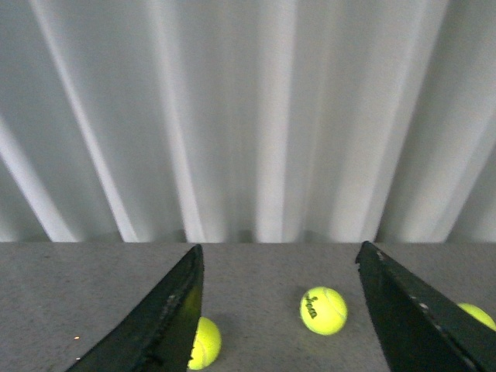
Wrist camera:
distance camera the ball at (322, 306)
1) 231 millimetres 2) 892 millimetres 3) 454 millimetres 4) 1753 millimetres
3
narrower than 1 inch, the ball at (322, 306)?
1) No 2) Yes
1
